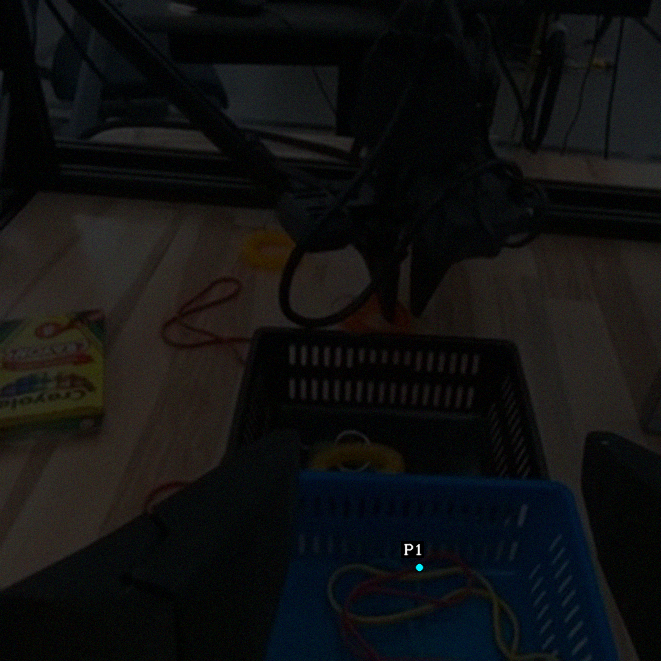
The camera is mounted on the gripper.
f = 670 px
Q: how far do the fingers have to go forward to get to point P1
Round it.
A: That'd be 7 inches.
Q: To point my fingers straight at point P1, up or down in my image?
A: Down, toward point P1.
